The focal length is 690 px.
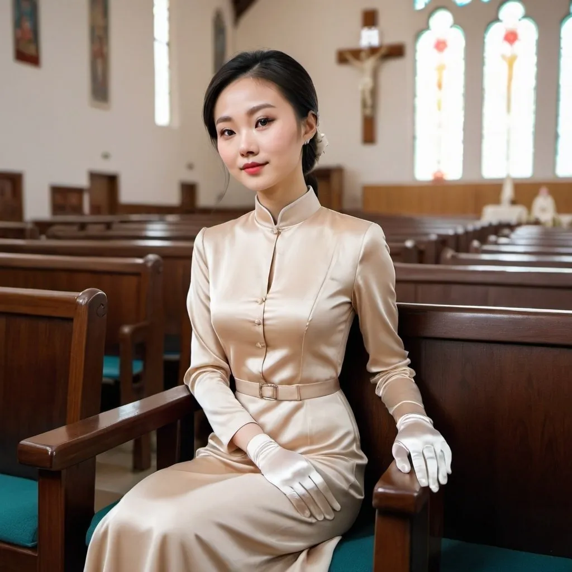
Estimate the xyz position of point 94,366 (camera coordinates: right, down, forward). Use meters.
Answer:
(-0.41, 0.17, 1.50)

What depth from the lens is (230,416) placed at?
1.35 m

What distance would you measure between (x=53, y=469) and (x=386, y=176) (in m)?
15.4

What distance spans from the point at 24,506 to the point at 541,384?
106 cm

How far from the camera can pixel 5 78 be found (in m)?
9.91

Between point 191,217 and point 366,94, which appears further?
point 366,94

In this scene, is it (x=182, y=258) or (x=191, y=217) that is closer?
(x=182, y=258)

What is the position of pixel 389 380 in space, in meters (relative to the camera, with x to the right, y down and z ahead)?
(0.21, 0.19, 1.38)

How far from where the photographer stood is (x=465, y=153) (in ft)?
50.5

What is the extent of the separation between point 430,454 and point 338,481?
0.22 meters

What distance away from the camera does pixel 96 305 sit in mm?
1506

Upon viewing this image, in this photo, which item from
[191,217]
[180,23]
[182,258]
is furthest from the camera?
[180,23]

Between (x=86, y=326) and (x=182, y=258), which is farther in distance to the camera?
(x=182, y=258)

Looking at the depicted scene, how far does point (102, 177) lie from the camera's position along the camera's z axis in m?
12.5

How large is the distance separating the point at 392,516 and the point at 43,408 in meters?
0.95

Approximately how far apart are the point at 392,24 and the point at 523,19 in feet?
9.20

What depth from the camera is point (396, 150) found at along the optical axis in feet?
52.1

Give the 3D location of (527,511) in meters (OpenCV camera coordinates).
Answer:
(0.48, 0.45, 1.38)

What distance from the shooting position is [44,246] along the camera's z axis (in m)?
3.52

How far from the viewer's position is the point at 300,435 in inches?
52.8

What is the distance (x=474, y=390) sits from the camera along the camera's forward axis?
4.66 feet

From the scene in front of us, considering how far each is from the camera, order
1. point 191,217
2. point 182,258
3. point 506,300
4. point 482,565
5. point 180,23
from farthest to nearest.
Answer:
point 180,23 > point 191,217 > point 182,258 > point 506,300 > point 482,565

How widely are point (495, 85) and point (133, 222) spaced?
9.83m
